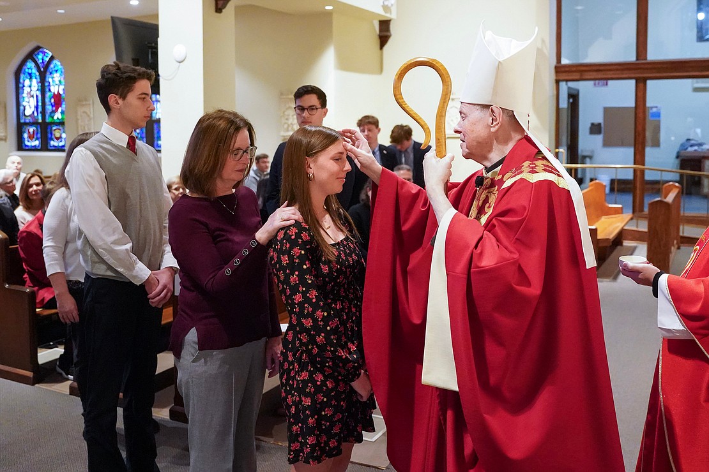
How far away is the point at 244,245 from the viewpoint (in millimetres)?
2207

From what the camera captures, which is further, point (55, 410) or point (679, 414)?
point (55, 410)

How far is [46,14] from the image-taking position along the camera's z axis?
37.5ft

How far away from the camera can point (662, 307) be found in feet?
6.61

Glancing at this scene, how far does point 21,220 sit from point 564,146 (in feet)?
27.6

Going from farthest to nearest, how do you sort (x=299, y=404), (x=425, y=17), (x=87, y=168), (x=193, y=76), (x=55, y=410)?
(x=425, y=17) > (x=193, y=76) > (x=55, y=410) > (x=87, y=168) > (x=299, y=404)

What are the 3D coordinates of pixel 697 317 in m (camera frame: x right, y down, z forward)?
(0.96, 0.23, 1.96)

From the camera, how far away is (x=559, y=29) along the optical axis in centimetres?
1085

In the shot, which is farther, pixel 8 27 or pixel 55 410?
pixel 8 27

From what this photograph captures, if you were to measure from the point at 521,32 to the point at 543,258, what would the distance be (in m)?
8.52

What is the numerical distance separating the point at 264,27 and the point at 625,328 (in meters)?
6.28

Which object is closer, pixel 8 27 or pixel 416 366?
pixel 416 366

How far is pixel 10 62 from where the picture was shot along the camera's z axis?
1355cm

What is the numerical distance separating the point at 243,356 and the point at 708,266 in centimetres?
141

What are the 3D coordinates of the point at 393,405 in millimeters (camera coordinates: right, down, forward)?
(118, 508, 2104)

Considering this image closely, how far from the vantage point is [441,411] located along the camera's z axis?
1.97m

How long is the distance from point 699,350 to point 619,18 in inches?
400

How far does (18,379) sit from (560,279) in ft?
12.1

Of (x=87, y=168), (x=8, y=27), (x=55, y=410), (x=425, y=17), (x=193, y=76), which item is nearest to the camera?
(x=87, y=168)

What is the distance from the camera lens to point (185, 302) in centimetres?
217

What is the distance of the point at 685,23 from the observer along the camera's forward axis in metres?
10.6

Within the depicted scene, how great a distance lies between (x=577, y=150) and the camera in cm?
1148

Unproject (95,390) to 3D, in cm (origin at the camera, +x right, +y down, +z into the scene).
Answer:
(-94, 56, 256)
